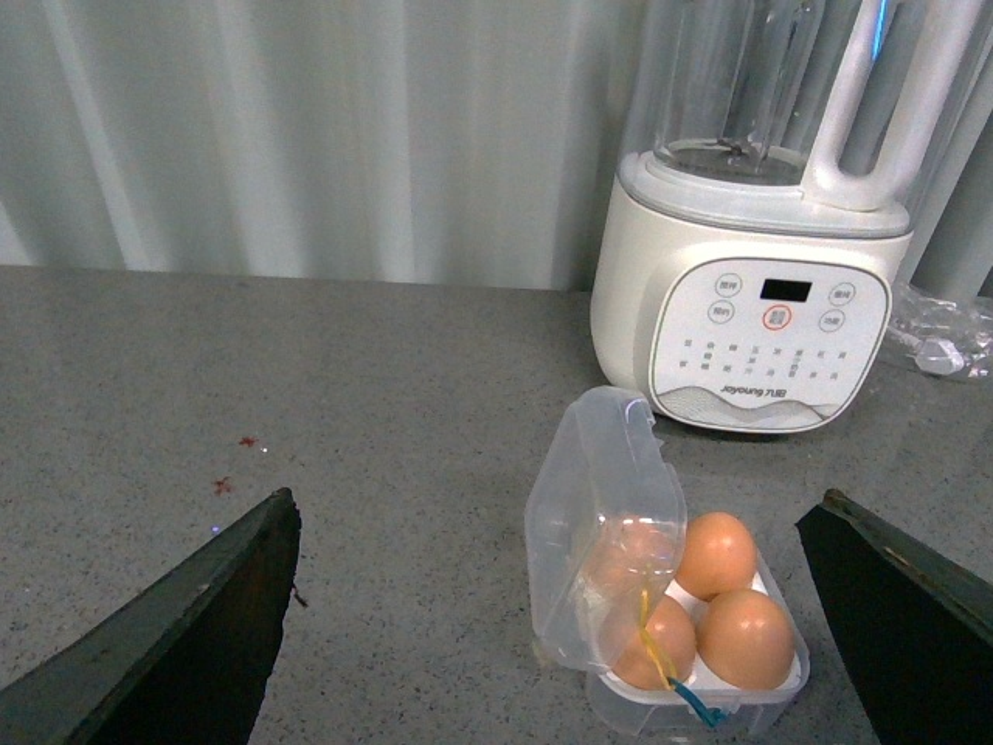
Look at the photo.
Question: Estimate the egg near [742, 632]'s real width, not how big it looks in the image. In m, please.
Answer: 0.041 m

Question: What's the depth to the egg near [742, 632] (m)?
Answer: 0.264 m

